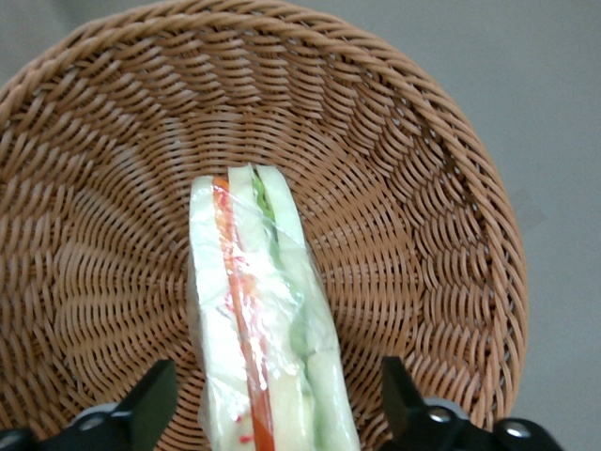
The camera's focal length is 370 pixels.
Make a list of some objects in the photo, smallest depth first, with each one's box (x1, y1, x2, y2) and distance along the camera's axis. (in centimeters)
wrapped sandwich: [188, 165, 360, 451]; 12.2 cm
brown wicker basket: [0, 0, 527, 450]; 21.5 cm

